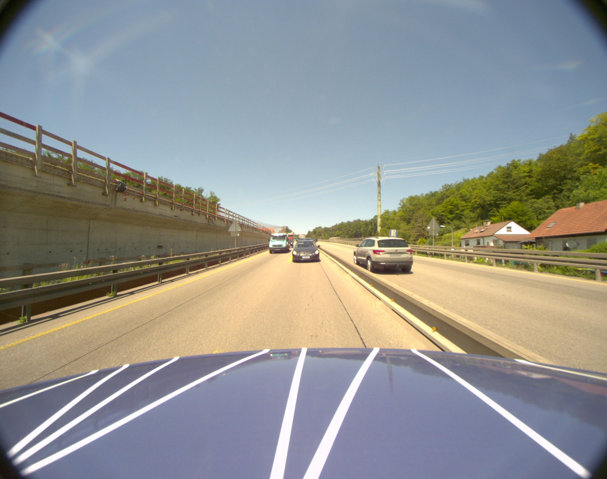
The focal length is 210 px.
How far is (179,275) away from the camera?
11.0m

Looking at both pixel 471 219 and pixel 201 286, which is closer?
pixel 201 286

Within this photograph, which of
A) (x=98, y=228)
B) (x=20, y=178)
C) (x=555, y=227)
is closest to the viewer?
(x=20, y=178)

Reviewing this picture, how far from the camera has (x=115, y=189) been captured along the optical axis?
10.2m

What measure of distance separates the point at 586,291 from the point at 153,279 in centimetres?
1383

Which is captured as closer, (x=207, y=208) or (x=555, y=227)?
(x=207, y=208)

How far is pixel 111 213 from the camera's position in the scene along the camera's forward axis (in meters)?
10.2

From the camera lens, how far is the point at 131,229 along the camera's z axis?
12.5 m

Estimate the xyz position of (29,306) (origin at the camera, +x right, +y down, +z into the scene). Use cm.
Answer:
(-548, 129, 424)

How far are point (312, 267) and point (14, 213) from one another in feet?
38.6

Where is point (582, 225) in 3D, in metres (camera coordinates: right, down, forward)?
(34.65, -2.08, 26.61)

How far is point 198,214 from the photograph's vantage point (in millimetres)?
18077

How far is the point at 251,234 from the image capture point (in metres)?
39.5

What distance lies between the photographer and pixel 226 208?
960 inches

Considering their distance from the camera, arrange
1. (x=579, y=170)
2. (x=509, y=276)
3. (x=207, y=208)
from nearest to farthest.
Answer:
(x=509, y=276) → (x=207, y=208) → (x=579, y=170)

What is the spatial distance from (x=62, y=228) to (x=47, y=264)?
5.06ft

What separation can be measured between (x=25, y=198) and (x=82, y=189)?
188 cm

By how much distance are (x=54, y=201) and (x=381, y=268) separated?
40.0 ft

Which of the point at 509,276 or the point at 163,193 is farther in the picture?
the point at 163,193

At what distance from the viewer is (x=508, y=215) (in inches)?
1974

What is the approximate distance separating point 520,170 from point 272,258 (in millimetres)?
88401

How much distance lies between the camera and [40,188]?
7306mm

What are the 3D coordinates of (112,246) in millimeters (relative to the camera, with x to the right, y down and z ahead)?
(-10120, 224, 11229)
